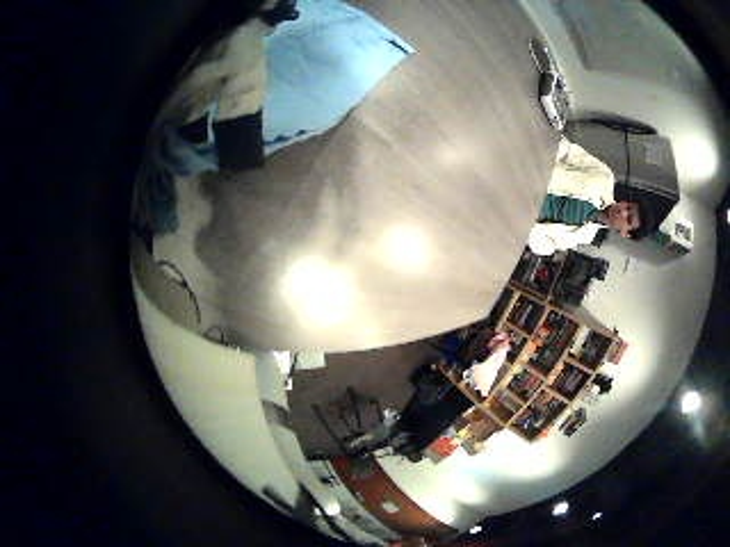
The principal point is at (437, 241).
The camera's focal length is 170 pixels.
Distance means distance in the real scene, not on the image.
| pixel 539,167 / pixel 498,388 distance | 215.6 cm |
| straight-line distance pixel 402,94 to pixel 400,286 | 27.1 cm |
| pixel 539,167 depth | 46.5 cm |
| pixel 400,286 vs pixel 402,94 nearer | pixel 402,94 |
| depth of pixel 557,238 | 83.6 cm |
